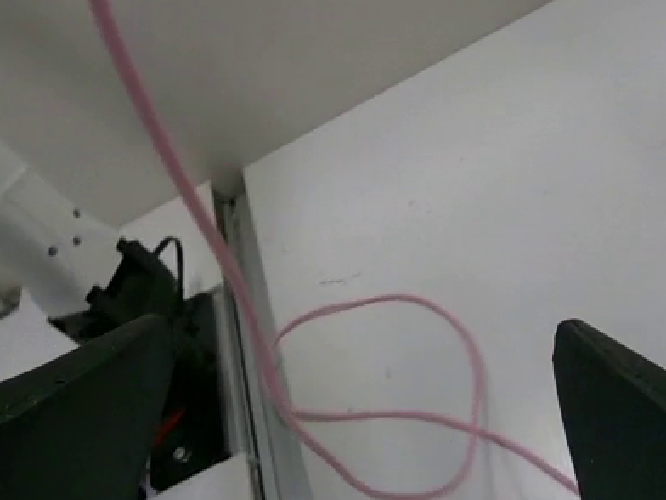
Taking depth into account, the spot at pixel (515, 420) and the spot at pixel (546, 82) are 388mm apart.
In this image, the depth of the spot at pixel (418, 461) is roughly 460mm.
The depth of the spot at pixel (546, 82) exceeds that of the spot at pixel (485, 386) by 207mm.
The spot at pixel (615, 329) and the spot at pixel (425, 46) differ in depth, and the closer of them is the spot at pixel (615, 329).
